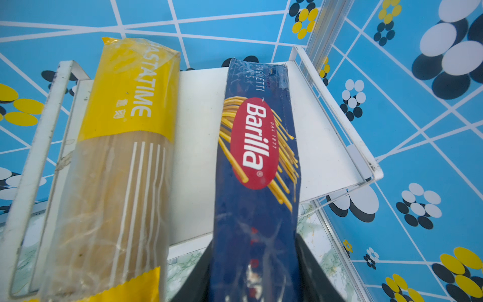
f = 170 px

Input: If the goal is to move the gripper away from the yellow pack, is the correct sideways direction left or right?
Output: Right.
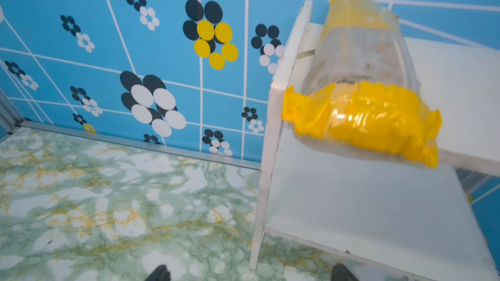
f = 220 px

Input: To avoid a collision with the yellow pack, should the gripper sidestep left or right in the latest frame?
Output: Left.
